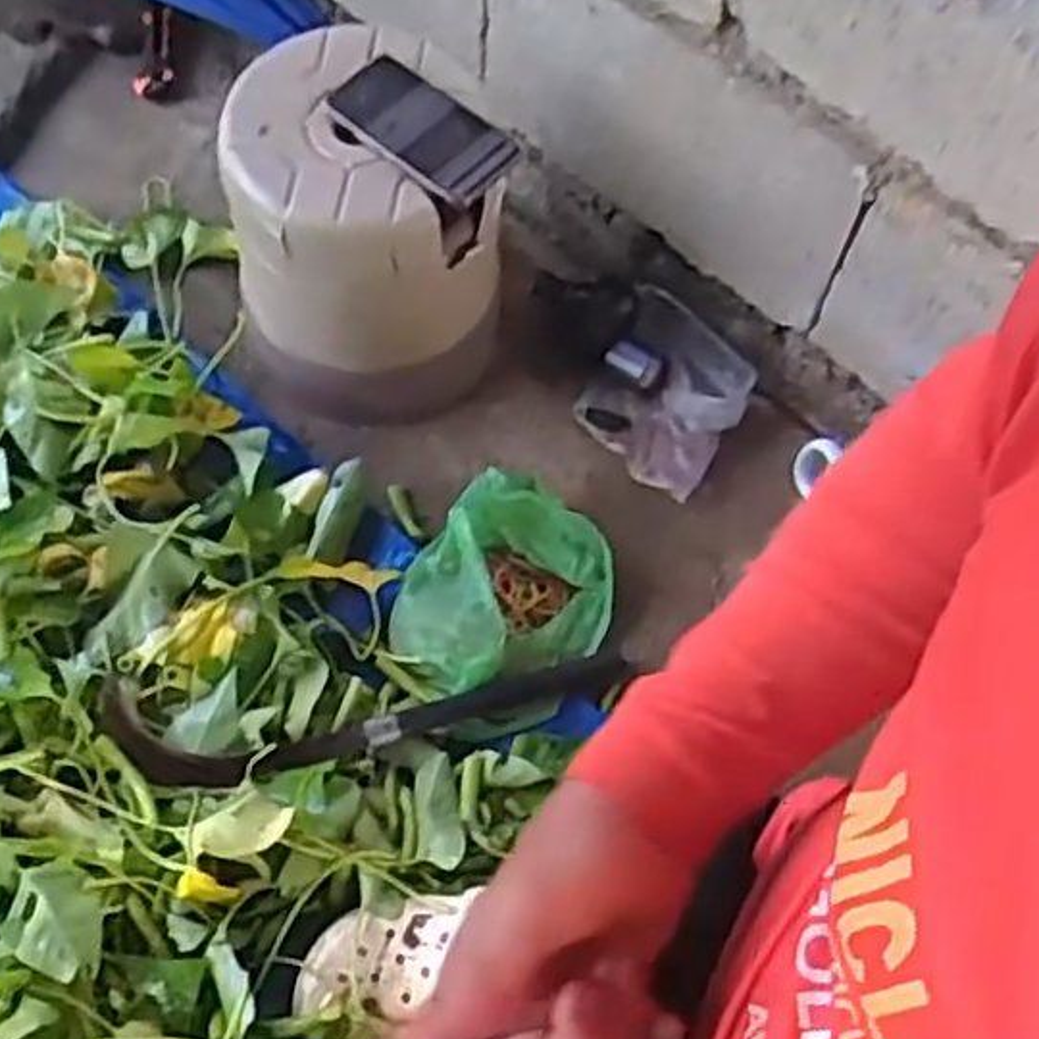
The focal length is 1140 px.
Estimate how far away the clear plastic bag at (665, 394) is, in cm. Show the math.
Edges: (706, 324), (628, 474)
True size ≈ 16.3 cm
Size in the image = √((706 - 628)² + (474 - 324)²) = 169 px
Depth = focal length × true size / size in the image = 1140 × 16.3 / 169 = 110.0 cm
